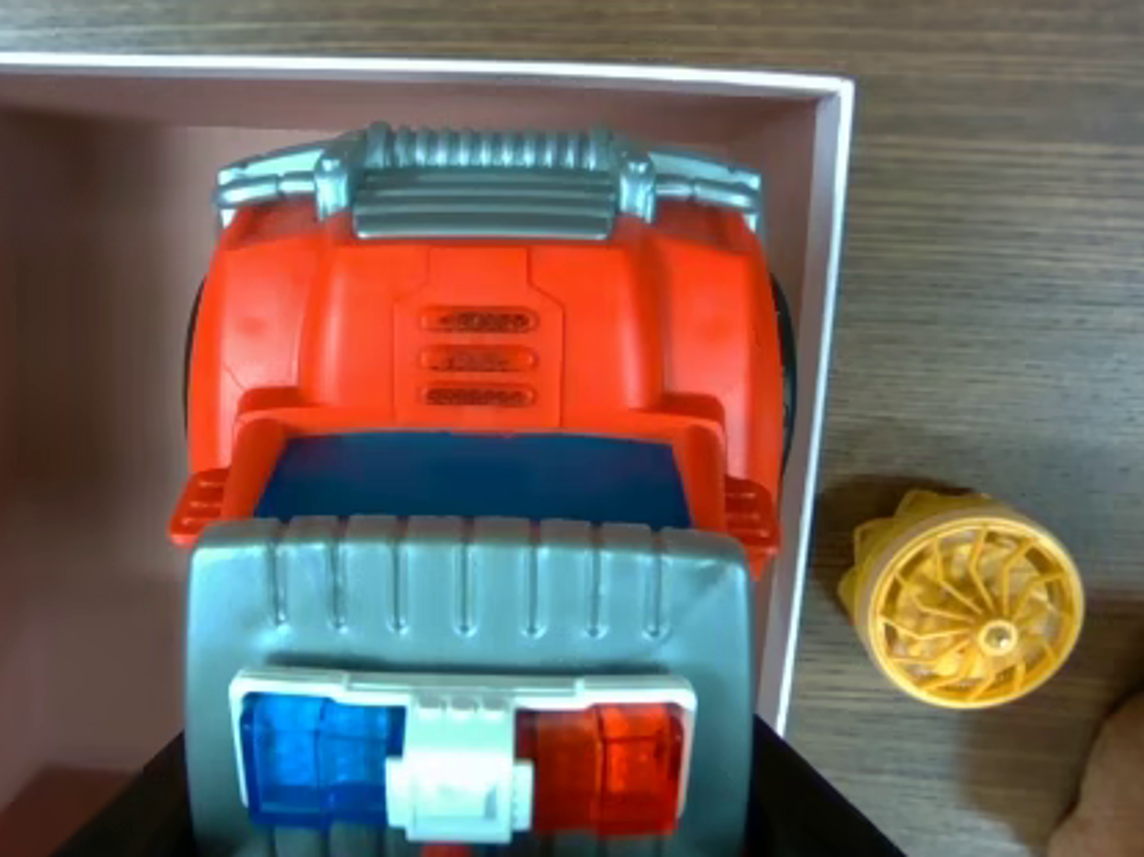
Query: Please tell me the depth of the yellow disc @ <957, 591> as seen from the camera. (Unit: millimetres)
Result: 214 mm
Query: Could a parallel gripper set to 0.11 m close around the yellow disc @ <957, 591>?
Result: yes
